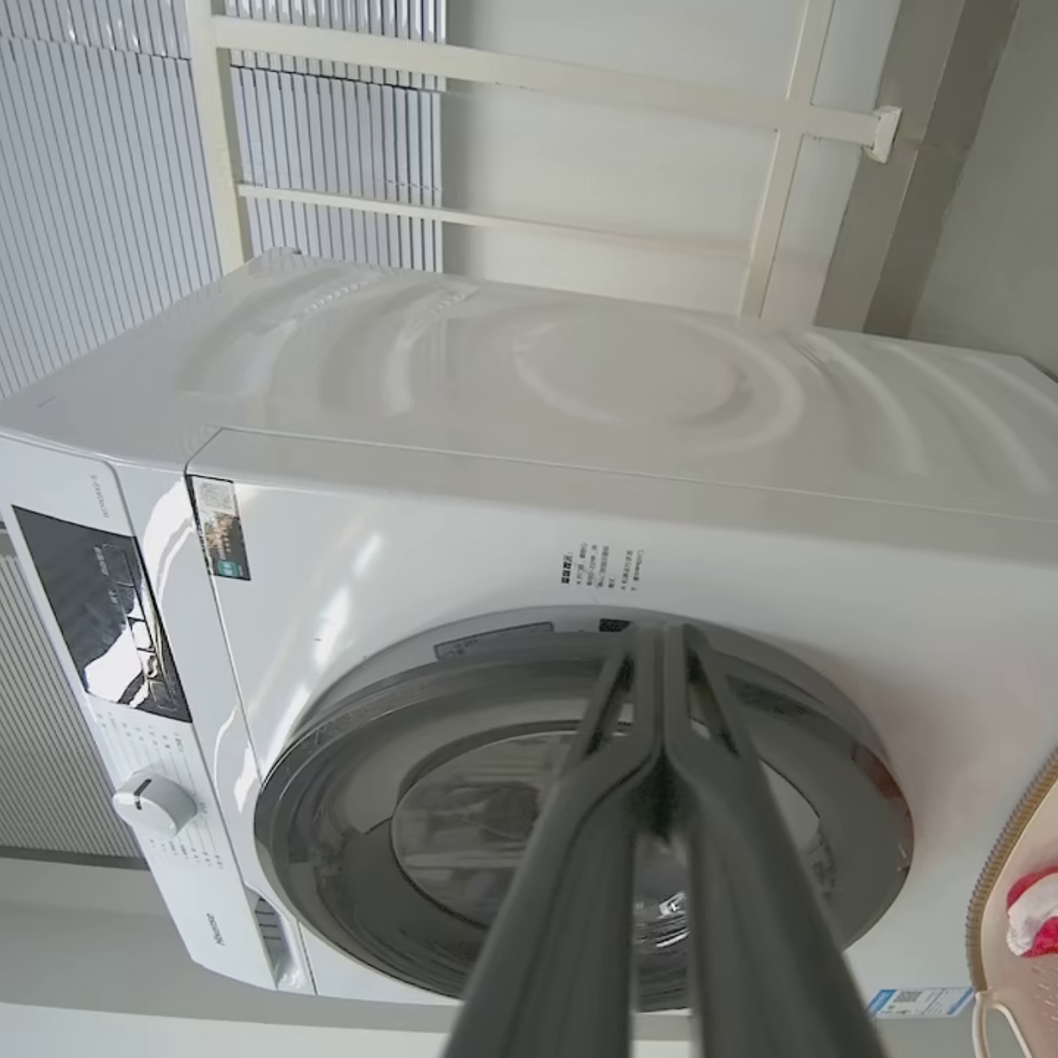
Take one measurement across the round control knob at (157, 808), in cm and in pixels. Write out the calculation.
Physical size ≈ 5.4 cm
Endpoints: (128, 779), (179, 830)
Apparent size = √((179 − 128)² + (830 − 779)²) = 72 px
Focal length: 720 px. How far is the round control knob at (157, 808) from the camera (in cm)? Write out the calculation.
Distance = focal length × physical size / apparent size = 720 × 5.4 / 72 = 54.0 cm
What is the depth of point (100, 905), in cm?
194.4
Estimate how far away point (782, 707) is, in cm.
44.6
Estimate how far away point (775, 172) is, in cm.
113.1
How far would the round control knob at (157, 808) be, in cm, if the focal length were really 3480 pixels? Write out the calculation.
Distance = focal length × physical size / apparent size = 3480 × 5.4 / 72 = 261.0 cm
